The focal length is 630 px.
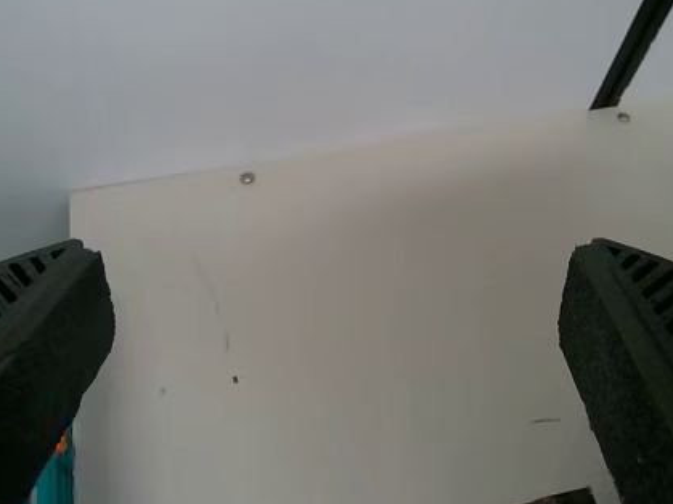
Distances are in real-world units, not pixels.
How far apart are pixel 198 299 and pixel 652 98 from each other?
0.574 m

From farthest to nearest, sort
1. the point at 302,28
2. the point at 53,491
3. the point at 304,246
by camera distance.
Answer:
the point at 304,246
the point at 302,28
the point at 53,491

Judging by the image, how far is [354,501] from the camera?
50.4cm

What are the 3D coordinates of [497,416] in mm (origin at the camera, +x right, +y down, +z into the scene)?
(137, 139, 536)

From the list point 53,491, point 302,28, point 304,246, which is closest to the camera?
point 53,491

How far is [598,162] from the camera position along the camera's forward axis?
677 millimetres

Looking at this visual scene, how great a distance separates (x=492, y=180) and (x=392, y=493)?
0.333 m

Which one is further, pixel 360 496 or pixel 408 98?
pixel 408 98

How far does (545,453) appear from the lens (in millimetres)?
520

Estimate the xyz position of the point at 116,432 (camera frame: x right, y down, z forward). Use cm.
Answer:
(-17.6, 14.5, 53.0)

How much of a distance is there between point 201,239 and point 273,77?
0.173 m

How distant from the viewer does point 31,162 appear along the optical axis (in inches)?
23.40

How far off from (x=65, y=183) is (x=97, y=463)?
0.271 metres

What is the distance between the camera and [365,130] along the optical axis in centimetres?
66.2

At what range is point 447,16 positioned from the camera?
0.547 meters

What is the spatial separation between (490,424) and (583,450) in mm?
79

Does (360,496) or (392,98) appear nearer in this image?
(360,496)

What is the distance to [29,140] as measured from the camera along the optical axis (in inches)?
22.46

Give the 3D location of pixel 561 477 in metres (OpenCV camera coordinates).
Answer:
(0.183, 0.183, 0.511)

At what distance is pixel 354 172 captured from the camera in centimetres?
66.5

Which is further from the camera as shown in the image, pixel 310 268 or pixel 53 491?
pixel 310 268

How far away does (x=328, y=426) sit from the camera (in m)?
0.533

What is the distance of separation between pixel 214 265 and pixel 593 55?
447 millimetres
